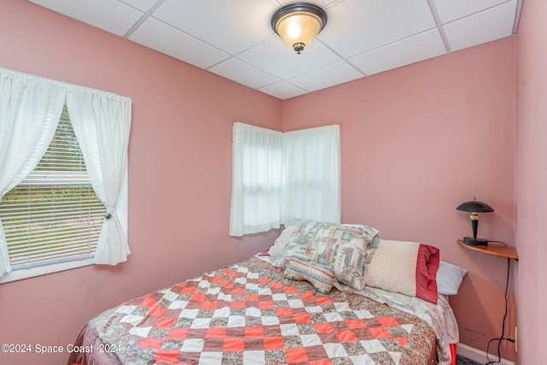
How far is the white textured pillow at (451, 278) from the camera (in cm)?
198.5
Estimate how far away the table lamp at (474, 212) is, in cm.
193.3
